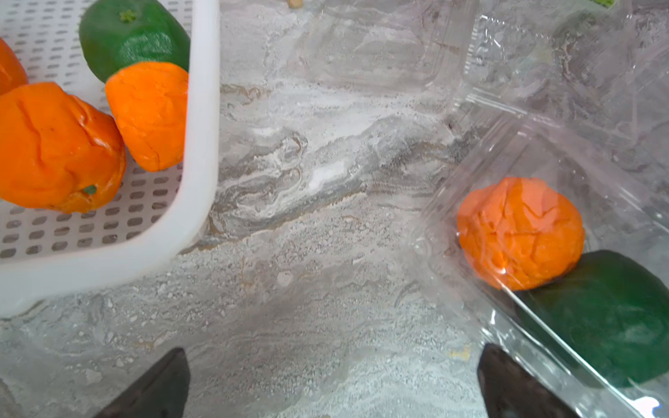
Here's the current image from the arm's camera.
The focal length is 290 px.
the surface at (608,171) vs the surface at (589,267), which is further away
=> The surface at (608,171).
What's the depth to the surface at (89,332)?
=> Approx. 193 mm.
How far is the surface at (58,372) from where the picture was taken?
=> Approx. 185 mm.
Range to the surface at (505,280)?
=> Approx. 179 mm.
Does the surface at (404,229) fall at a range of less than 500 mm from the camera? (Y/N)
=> Y.
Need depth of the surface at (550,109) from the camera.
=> Approx. 271 mm.
